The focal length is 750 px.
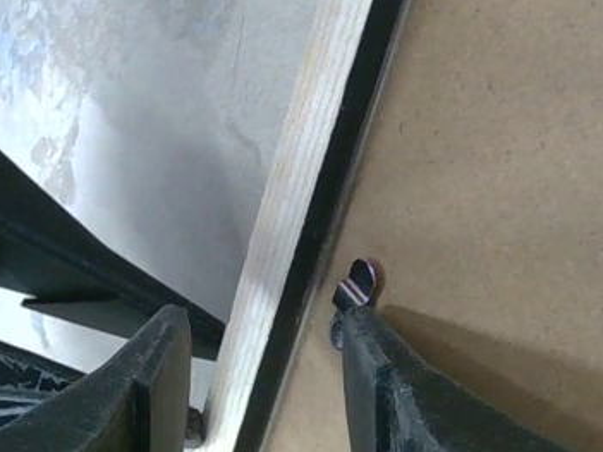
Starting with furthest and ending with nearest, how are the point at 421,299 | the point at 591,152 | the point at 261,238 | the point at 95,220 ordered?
the point at 95,220 → the point at 261,238 → the point at 421,299 → the point at 591,152

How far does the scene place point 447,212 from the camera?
0.136 metres

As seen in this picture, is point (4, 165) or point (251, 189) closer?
point (4, 165)

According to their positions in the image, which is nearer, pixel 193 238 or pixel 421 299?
pixel 421 299

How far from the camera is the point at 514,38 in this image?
0.407ft

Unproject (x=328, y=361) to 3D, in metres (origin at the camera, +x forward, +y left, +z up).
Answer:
(0.166, -0.006, -0.030)

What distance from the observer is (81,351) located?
0.936 feet

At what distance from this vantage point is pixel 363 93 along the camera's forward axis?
14.5cm

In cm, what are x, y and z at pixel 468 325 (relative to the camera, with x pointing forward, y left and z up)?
(13.5, -3.0, -1.8)

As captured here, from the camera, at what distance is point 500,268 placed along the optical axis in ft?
0.423

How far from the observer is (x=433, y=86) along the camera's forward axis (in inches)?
5.38

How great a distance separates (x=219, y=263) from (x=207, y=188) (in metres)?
0.022

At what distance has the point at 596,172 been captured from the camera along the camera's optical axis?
115mm

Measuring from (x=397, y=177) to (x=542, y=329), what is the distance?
40 millimetres

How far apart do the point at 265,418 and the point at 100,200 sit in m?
0.122

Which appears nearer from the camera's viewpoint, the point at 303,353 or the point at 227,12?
the point at 303,353

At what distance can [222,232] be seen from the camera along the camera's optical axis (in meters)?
0.208

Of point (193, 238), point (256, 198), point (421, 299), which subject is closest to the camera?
point (421, 299)

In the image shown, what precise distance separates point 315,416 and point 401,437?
0.087 m

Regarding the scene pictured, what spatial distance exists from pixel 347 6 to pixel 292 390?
8.7 cm

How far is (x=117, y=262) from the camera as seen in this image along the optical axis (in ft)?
0.578

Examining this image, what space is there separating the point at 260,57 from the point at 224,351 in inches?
2.93

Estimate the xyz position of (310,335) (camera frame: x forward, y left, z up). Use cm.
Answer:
(16.9, -0.2, -2.5)
